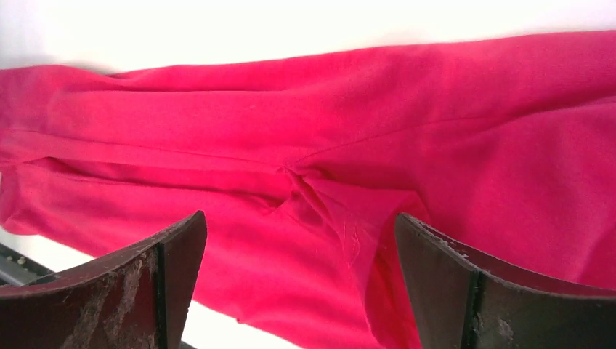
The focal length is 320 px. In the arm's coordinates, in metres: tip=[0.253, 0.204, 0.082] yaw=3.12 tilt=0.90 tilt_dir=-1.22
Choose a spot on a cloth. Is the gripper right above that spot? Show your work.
Cloth: at (456, 134)
Going straight down, the gripper lands at: (334, 206)
Error right in the picture ≈ 0.067 m
Error up in the picture ≈ 0.043 m
Picture right, in the arm's axes = (cos(yaw), sin(yaw)) = (cos(3.12), sin(3.12)) = (-1.000, 0.022)
Picture up, in the arm's axes = (-sin(yaw), cos(yaw)) = (-0.022, -1.000)
Move = error right · picture right + error up · picture up = 0.067 · (-1.000, 0.022) + 0.043 · (-0.022, -1.000) = (-0.068, -0.042) m
Goal = tip + move = (0.253, 0.204) + (-0.068, -0.042) = (0.185, 0.162) m
Distance to move = √((-0.068)² + (-0.042)²) = 0.080 m
Lined up (within 0.02 m)? 0.080 ≥ 0.02, so no
